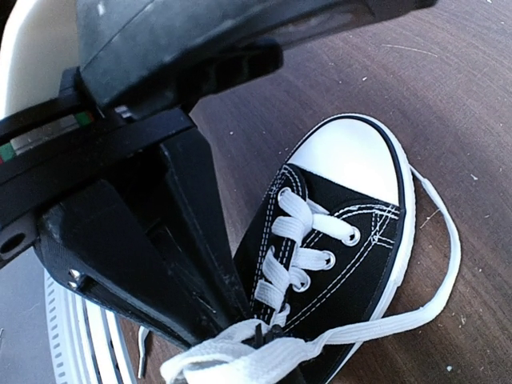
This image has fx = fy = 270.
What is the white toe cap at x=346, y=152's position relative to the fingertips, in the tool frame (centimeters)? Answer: 4.4 right, 5.0 up and 7.4 forward
